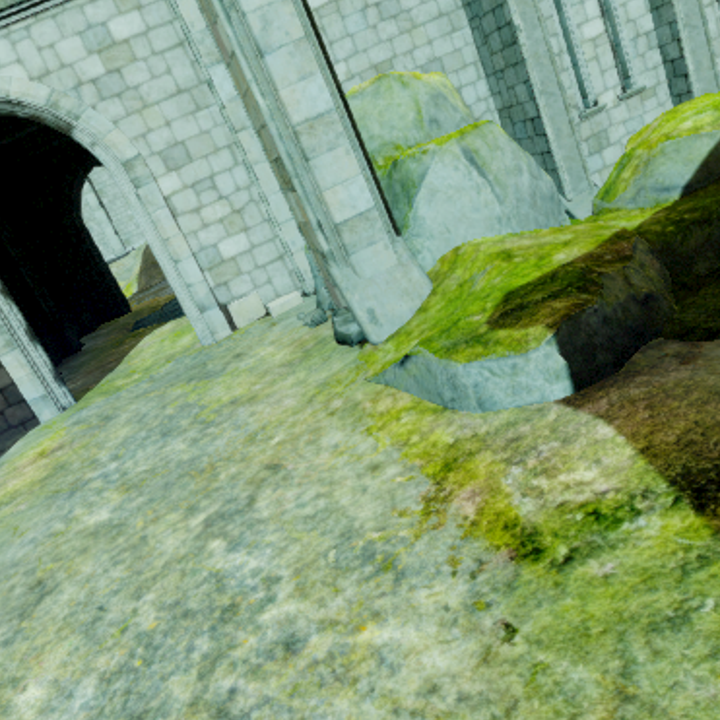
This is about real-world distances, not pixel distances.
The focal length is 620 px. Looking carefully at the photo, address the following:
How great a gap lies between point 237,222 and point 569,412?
771cm

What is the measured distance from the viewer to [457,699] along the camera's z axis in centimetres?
246

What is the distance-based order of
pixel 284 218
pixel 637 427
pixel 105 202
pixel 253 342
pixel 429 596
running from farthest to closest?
pixel 105 202, pixel 284 218, pixel 253 342, pixel 637 427, pixel 429 596

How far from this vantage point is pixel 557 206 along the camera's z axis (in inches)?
333

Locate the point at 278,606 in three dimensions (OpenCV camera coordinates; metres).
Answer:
(-0.45, 1.35, 3.42)

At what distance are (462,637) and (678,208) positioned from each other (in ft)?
17.5

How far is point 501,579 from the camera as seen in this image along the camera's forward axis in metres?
2.94

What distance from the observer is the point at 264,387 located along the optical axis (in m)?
7.06

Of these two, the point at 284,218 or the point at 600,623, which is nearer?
the point at 600,623

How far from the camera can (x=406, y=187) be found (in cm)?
742

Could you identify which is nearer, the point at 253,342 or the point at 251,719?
the point at 251,719

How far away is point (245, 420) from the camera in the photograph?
20.8 feet

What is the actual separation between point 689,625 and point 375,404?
325cm

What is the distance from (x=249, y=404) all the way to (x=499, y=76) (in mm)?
8645

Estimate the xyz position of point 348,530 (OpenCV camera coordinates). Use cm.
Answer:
(-8, 104, 381)

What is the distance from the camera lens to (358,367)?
638 centimetres

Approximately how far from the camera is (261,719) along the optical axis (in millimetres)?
2758

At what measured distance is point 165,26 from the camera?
9.47 meters

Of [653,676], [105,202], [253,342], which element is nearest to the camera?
[653,676]

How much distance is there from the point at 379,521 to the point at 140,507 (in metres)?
2.63

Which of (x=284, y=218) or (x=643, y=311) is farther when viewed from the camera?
(x=284, y=218)

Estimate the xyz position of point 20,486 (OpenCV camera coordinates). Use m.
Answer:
(-4.15, 1.53, 7.46)

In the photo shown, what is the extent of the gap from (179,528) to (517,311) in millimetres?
3037
